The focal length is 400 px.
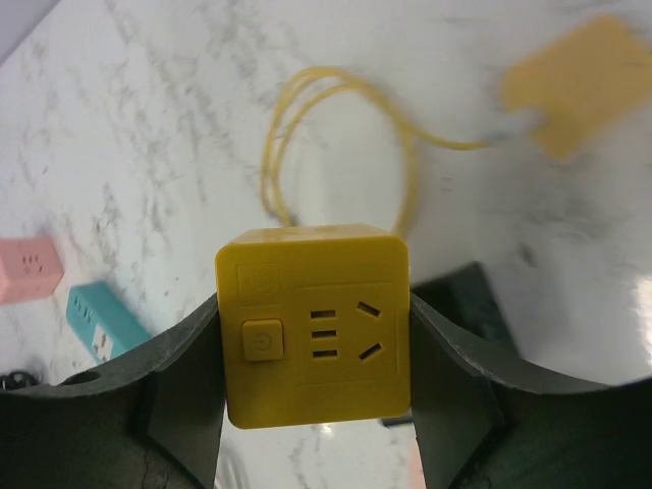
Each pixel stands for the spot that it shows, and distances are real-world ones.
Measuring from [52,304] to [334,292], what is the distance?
21.61 inches

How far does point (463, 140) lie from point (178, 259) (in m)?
0.264

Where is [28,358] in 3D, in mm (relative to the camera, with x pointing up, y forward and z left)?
(-168, 588, 442)

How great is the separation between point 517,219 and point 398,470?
0.563 feet

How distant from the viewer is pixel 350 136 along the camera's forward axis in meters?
0.252

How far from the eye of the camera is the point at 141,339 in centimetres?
38.7

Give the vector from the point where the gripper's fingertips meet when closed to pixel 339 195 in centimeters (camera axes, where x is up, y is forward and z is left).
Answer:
(5.3, 11.1, -1.2)

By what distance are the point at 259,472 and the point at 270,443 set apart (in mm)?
33

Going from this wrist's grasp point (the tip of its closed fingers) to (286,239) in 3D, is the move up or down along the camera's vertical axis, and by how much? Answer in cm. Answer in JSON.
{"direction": "up", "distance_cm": 2.2}

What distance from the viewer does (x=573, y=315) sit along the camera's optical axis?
0.191 m

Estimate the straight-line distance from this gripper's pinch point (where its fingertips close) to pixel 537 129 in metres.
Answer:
0.116

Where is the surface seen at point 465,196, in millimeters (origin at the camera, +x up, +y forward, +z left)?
(27, 215, -76)

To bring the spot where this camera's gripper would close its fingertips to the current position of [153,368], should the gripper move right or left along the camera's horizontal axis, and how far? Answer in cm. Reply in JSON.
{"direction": "left", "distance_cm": 3.3}

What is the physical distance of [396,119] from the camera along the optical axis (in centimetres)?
23.4

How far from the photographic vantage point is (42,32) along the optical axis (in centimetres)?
47.7

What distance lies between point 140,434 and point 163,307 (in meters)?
0.337

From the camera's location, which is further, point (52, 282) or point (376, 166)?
point (52, 282)

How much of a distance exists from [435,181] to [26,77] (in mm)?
562

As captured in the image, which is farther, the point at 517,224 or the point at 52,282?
the point at 52,282

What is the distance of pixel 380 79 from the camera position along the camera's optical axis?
0.780ft

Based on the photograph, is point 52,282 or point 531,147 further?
point 52,282

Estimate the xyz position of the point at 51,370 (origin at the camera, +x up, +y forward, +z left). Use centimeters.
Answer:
(-17.2, 54.4, 37.6)

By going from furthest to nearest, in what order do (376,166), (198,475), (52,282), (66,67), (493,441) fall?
(52,282) → (66,67) → (376,166) → (198,475) → (493,441)

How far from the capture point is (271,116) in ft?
0.944

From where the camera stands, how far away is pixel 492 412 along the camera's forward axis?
67 millimetres

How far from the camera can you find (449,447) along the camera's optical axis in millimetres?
90

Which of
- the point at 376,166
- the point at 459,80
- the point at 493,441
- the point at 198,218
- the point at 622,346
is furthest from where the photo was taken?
the point at 198,218
